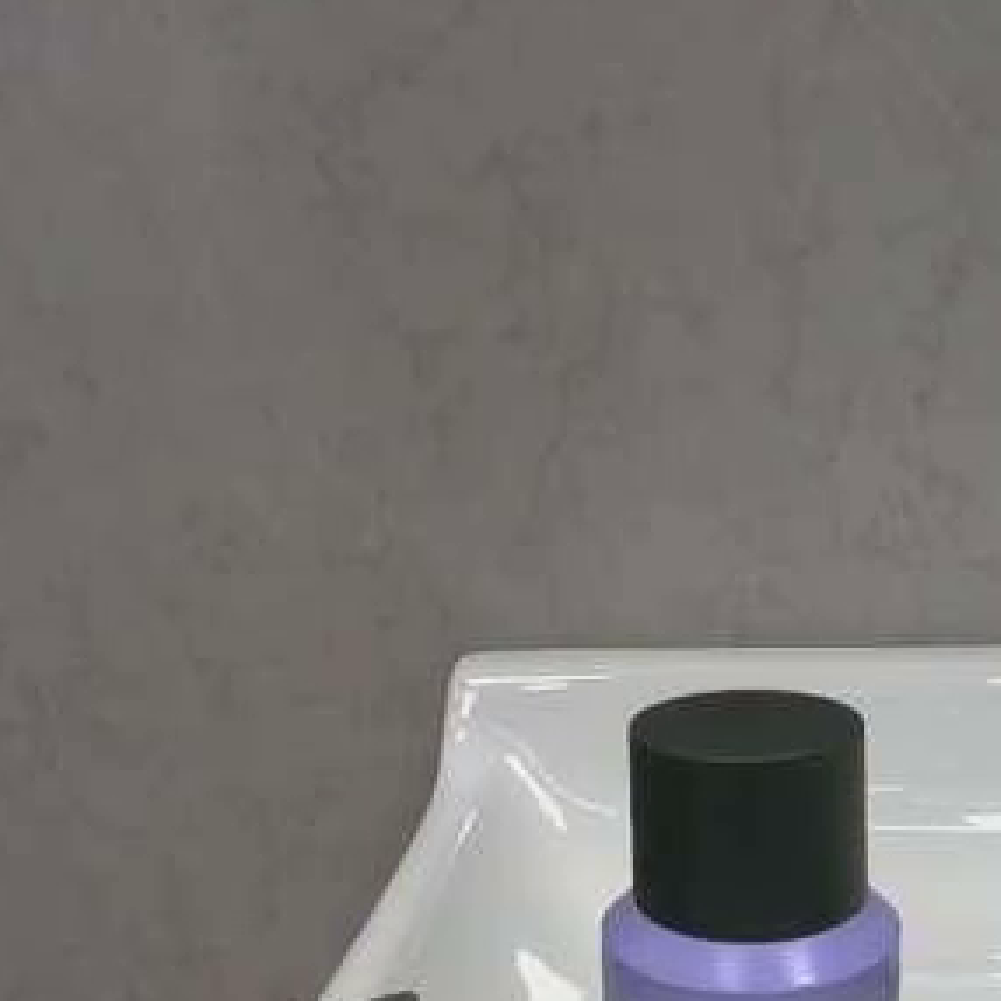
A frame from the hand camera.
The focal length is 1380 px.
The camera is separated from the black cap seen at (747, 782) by 7.4 in.
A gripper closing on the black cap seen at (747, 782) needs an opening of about 1.3 in.
